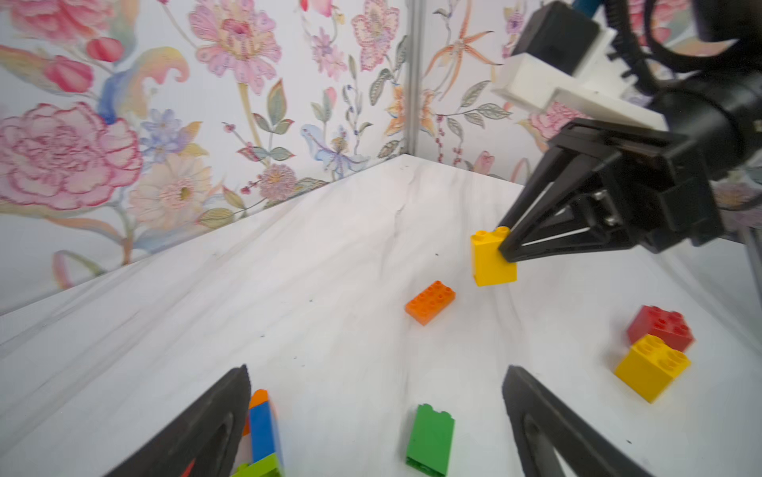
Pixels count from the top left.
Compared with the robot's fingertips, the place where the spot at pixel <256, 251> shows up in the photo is higher.
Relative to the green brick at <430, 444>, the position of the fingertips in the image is higher.
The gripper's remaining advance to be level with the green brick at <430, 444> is 54 mm.
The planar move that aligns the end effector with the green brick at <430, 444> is 41 mm right and 145 mm down.
